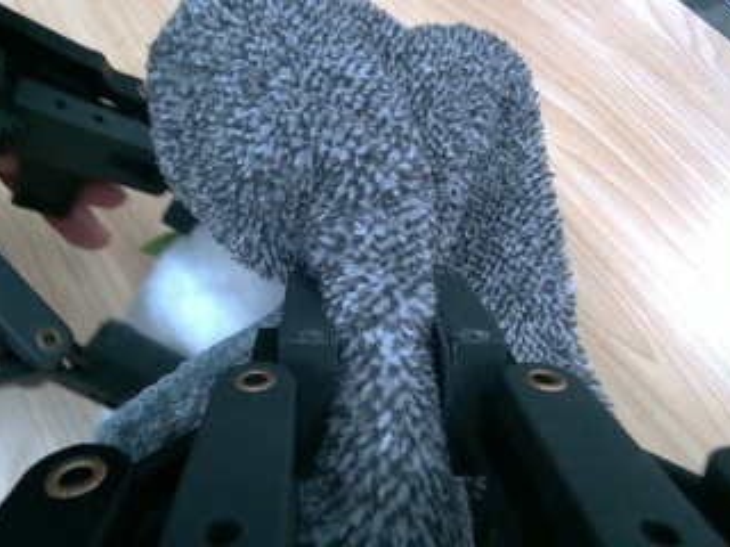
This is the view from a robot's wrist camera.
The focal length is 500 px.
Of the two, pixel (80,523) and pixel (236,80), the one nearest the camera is pixel (80,523).
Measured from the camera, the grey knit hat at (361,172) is 9.2cm away.
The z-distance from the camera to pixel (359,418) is 7.5cm.
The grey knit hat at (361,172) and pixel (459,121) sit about 4.4cm from each other.
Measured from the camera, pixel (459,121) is 12.4cm away.
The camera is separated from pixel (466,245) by 12.8cm.
